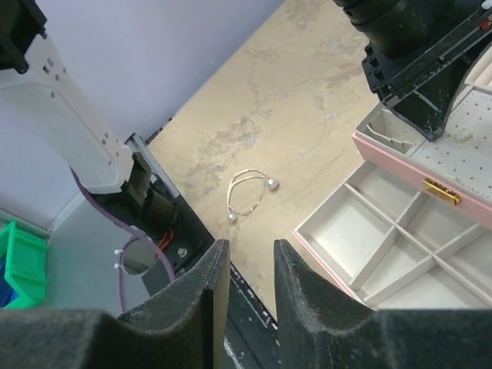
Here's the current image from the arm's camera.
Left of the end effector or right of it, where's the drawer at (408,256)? right
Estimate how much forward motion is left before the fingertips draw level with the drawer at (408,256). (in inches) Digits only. 4.6
